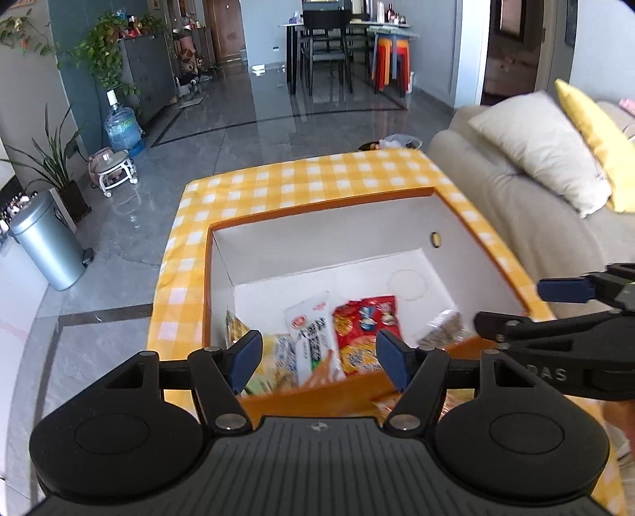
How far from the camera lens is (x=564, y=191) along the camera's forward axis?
0.503 metres

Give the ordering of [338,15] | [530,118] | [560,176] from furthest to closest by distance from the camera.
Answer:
[338,15]
[530,118]
[560,176]

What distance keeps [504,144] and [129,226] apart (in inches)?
60.47

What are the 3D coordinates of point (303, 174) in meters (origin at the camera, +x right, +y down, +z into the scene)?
(-0.034, -0.192, 0.610)

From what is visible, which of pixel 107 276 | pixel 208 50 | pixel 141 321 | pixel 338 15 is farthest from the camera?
pixel 208 50

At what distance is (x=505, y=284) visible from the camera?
26.0 centimetres

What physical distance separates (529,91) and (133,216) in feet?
12.885

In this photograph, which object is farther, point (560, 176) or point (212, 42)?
point (212, 42)

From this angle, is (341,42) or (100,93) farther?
(341,42)

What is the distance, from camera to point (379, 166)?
2.041ft

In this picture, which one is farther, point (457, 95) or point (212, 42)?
point (212, 42)

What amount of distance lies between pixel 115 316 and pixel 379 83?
264.9 centimetres

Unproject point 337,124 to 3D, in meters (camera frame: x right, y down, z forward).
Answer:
(0.127, -0.991, 1.914)

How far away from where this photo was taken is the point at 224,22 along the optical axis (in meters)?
3.799

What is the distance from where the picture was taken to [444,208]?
0.350 meters

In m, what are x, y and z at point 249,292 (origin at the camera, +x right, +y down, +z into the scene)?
(-0.097, 0.037, 0.401)

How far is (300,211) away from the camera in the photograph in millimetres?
345

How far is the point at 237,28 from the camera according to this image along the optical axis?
392.8cm

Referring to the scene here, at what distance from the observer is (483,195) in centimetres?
66.3

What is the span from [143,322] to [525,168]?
121.6 cm

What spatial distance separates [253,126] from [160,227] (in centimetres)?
118.1

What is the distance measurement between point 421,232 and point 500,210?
0.357 metres

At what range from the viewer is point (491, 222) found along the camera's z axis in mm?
640
